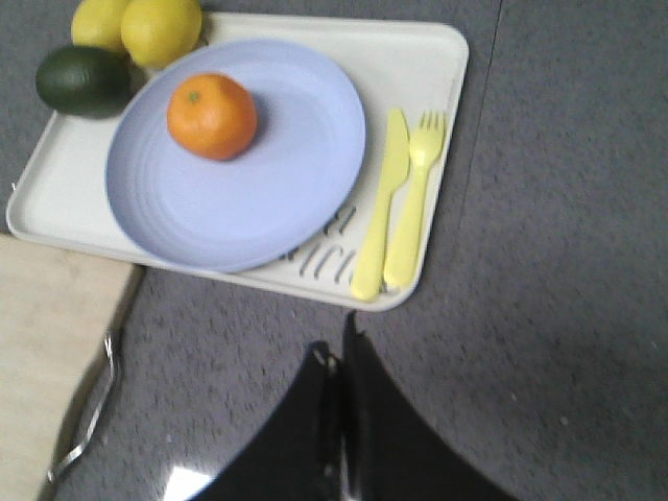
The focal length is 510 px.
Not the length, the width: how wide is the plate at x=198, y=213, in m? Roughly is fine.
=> Around 0.22 meters.
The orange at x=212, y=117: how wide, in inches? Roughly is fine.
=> Around 3 inches.
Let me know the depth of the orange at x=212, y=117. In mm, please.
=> Around 395 millimeters.
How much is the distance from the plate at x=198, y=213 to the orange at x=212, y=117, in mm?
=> Around 85 millimeters.
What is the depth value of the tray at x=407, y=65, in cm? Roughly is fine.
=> Around 45 centimeters.
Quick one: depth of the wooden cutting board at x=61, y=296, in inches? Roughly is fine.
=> Around 16 inches.
